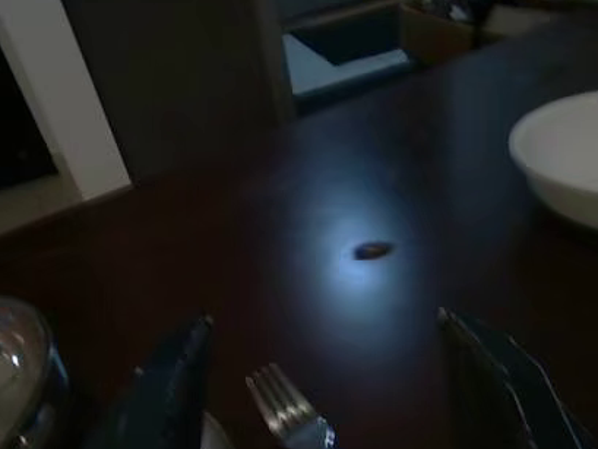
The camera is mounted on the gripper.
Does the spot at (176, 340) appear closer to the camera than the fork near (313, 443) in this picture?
yes
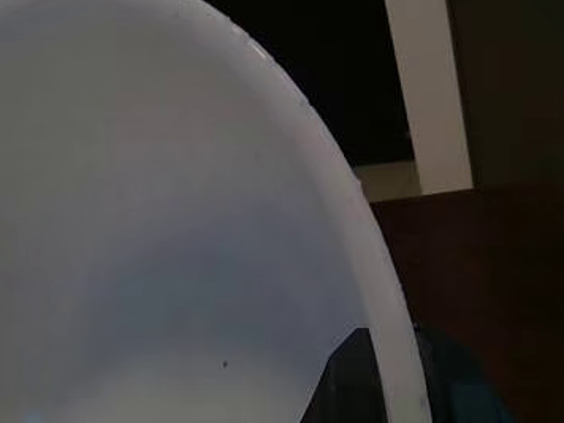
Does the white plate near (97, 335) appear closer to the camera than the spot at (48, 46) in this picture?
no
